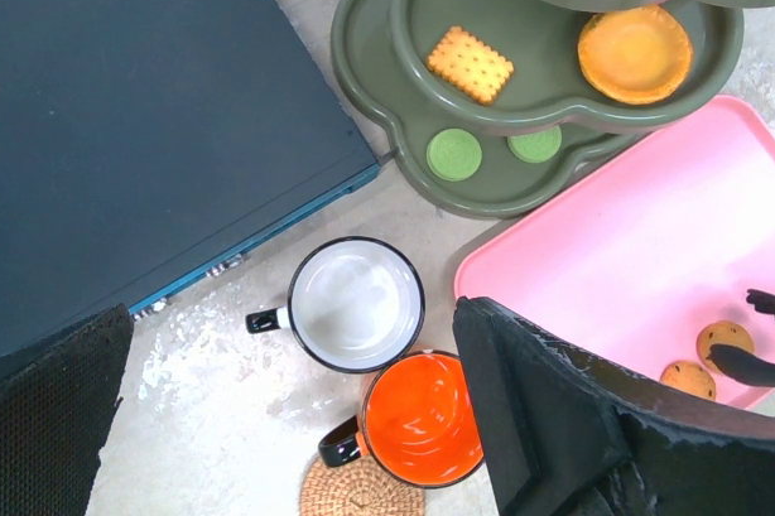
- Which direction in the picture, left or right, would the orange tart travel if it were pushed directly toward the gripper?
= left
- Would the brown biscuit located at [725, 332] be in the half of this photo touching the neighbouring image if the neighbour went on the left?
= no
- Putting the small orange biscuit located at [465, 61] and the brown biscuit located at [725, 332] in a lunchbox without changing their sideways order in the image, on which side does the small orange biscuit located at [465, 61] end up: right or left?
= left
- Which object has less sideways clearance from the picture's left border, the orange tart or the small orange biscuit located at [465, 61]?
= the small orange biscuit
